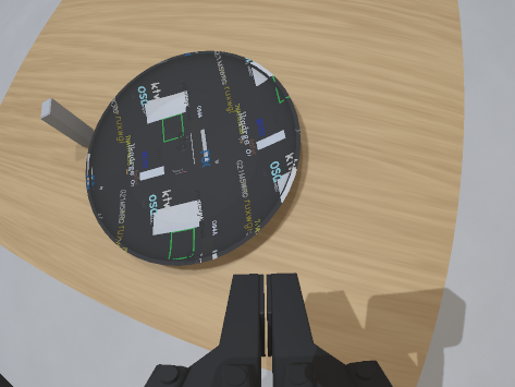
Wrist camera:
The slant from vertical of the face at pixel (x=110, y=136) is 61 degrees.
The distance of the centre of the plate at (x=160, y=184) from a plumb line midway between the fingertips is 10 centimetres.
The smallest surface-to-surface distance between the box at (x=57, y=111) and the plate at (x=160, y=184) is 1 centimetre.
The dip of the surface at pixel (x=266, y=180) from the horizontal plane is 25 degrees.
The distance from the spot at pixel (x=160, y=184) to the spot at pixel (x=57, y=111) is 9 centimetres.
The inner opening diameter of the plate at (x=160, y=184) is 13 centimetres.
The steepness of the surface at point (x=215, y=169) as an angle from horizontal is 0 degrees.
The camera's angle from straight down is 18 degrees.
